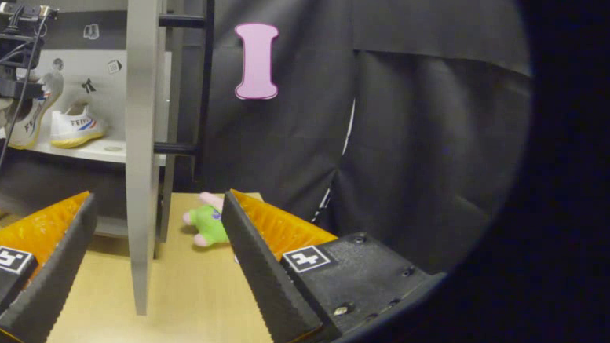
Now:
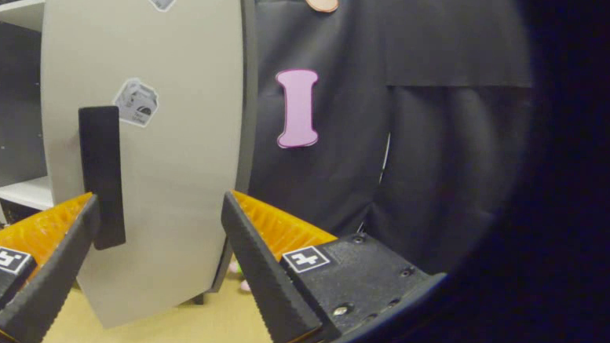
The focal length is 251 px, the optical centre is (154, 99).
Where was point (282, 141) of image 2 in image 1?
[240, 92]
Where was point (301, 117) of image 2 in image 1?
[260, 70]
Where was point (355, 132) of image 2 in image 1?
[317, 91]
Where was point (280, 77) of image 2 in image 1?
[239, 29]
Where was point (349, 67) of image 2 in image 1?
[313, 27]
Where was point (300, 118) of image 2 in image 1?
[259, 71]
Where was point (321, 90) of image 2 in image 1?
[281, 46]
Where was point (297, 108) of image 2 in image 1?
[256, 61]
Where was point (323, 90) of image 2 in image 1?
[284, 47]
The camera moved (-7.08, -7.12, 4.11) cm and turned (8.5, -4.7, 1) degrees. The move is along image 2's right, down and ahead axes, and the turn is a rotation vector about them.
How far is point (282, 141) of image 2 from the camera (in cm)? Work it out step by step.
Match in image 1: (240, 92)
Lens distortion: too large to triangulate
Depth by eye ≈ 79.6 cm
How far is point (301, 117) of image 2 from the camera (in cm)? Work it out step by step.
Match in image 1: (260, 70)
Lens distortion: too large to triangulate
Depth by eye ≈ 77.7 cm
